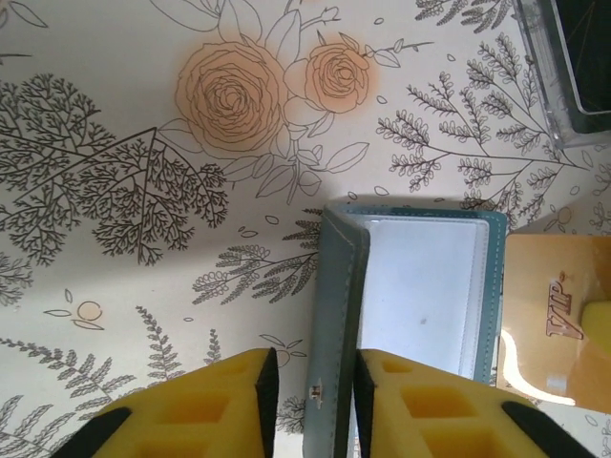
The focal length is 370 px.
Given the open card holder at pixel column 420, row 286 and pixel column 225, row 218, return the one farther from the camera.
the open card holder at pixel column 420, row 286
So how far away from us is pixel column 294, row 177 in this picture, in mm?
roughly 145 millimeters
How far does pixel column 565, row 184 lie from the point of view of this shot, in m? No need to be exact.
roughly 0.19 meters
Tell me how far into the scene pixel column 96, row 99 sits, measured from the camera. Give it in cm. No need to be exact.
roughly 12 centimeters
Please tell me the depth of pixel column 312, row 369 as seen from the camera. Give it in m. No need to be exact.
roughly 0.14 meters
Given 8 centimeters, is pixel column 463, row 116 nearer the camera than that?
no
